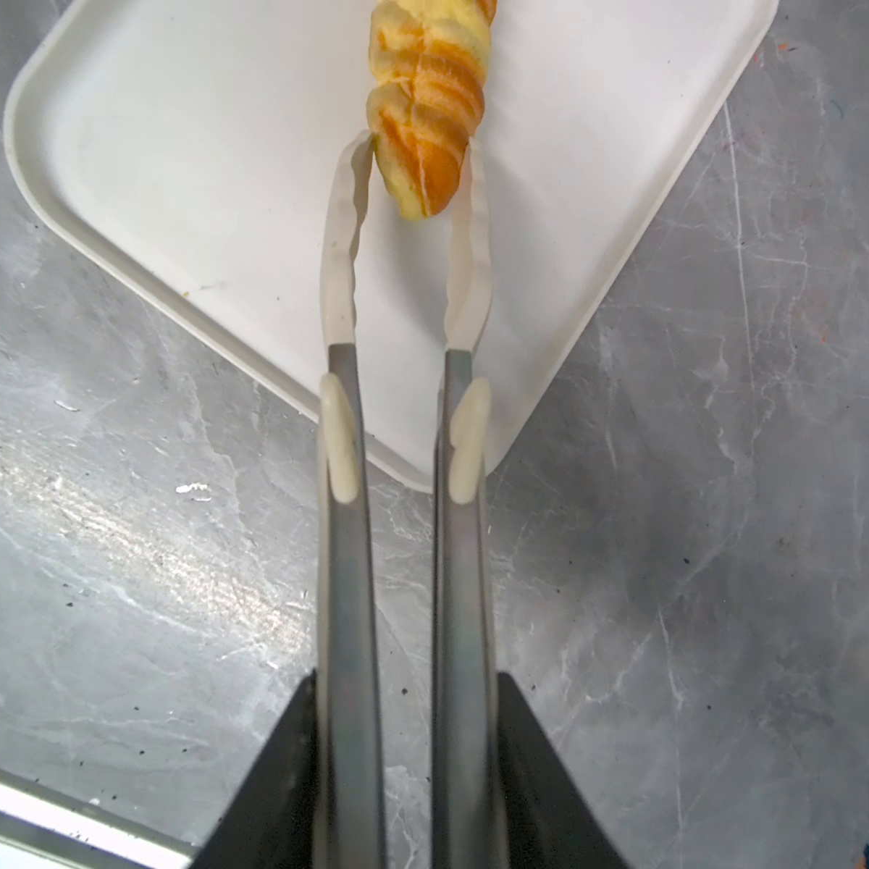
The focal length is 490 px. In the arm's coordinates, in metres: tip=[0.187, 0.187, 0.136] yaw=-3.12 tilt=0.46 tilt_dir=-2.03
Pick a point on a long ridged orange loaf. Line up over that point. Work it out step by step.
Long ridged orange loaf: at (427, 52)
Spot straight below the gripper: (333, 522)
Error right in the image ≈ 0.029 m
Error up in the image ≈ 0.164 m
Image right, in the arm's axes = (cos(yaw), sin(yaw)) = (cos(-3.12), sin(-3.12)) = (-1.000, -0.022)
Image up, in the arm's axes = (-sin(yaw), cos(yaw)) = (0.022, -1.000)
Move = error right * image right + error up * image up = 0.029 * (-1.000, -0.022) + 0.164 * (0.022, -1.000) = (-0.025, -0.165) m
Target = tip + move = (0.187, 0.187) + (-0.025, -0.165) = (0.162, 0.022) m
Distance to move = sqrt((-0.025)^2 + (-0.165)^2) = 0.167 m
Already lined up (within 0.02 m)? 0.167 >= 0.02, so no
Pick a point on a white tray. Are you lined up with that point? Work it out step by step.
White tray: at (186, 110)
Spot straight below the gripper: (333, 522)
Error right in the image ≈ -0.056 m
Error up in the image ≈ 0.155 m
Image right, in the arm's axes = (cos(yaw), sin(yaw)) = (cos(-3.12), sin(-3.12)) = (-1.000, -0.022)
Image up, in the arm's axes = (-sin(yaw), cos(yaw)) = (0.022, -1.000)
Move = error right * image right + error up * image up = -0.056 * (-1.000, -0.022) + 0.155 * (0.022, -1.000) = (0.059, -0.154) m
Target = tip + move = (0.187, 0.187) + (0.059, -0.154) = (0.246, 0.033) m
Distance to move = sqrt(0.059^2 + (-0.154)^2) = 0.165 m
Lined up (within 0.02 m)? 0.165 >= 0.02, so no
